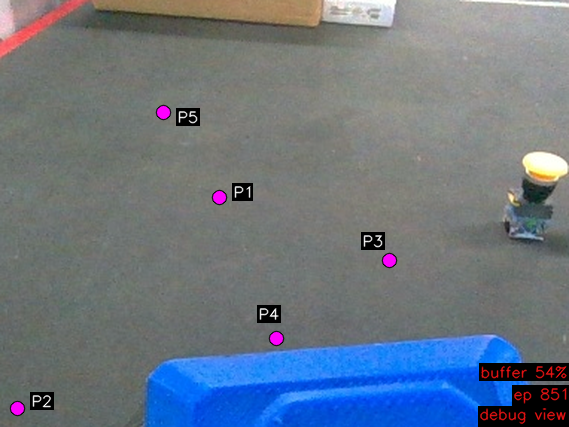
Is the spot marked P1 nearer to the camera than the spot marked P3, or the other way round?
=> I'd say the spot marked P3.
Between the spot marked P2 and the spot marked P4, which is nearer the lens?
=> The spot marked P2 is nearer the lens.
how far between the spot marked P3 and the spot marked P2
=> Around 0.330 m, point to point.
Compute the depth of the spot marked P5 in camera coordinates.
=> Looks like 0.824 m.
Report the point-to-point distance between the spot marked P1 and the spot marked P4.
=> Around 0.220 m.
